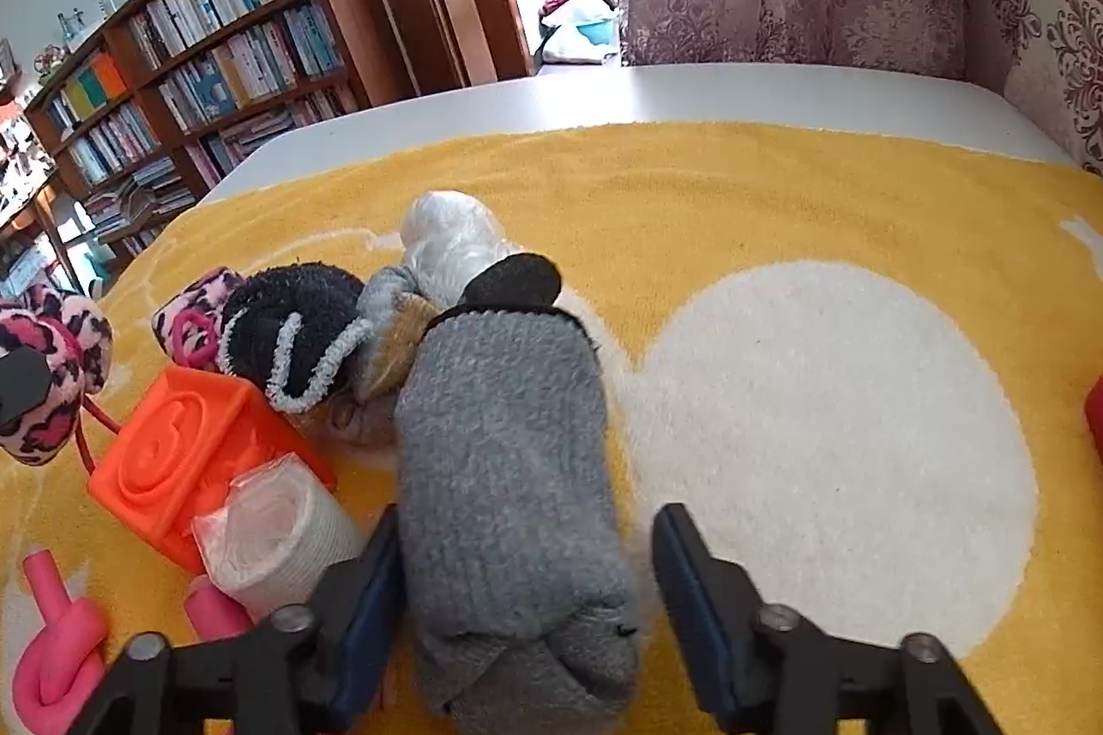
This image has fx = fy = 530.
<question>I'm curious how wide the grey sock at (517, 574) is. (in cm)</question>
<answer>Approx. 4.1 centimeters.</answer>
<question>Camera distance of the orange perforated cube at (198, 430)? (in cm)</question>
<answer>Approx. 12.4 centimeters.</answer>
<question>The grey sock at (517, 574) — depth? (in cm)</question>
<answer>Approx. 7.8 centimeters.</answer>
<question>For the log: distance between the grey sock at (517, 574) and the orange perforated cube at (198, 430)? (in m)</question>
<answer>Approx. 0.102 meters.</answer>
